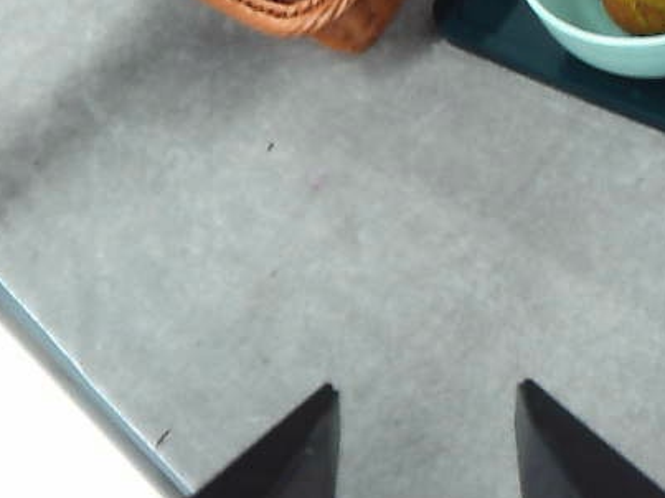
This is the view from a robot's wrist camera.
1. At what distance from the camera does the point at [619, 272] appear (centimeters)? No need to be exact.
30
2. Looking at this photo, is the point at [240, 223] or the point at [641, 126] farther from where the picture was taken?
point at [240, 223]
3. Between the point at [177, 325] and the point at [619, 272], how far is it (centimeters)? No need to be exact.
22
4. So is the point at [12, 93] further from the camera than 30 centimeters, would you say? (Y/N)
Y
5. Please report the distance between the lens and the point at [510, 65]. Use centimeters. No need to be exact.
36
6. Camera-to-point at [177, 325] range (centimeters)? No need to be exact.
39
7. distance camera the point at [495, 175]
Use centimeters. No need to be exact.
34
